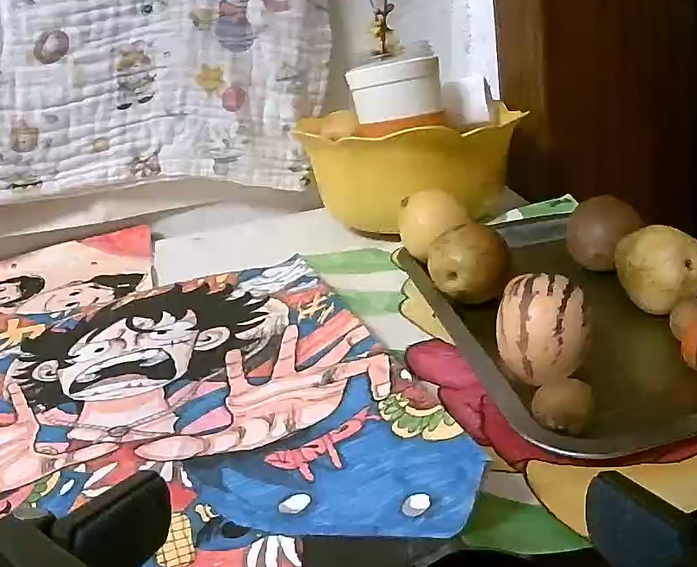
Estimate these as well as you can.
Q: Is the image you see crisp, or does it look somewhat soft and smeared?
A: It looks somewhat soft and smeared, with fine detail lost in places.
Q: How much is the distance from the white-lidded jar located at (x=395, y=90) to pixel (x=182, y=177)?
A: About 232 mm, straight-line.
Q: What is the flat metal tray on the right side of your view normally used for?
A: It is normally used for baking food in an oven or for holding and carrying items.
Q: Given the white-lidded jar located at (x=395, y=90) and pixel (x=294, y=416), return the one farther from the camera.
A: It's the white-lidded jar located at (x=395, y=90).
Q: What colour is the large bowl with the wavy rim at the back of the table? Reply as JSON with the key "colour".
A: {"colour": "yellow"}
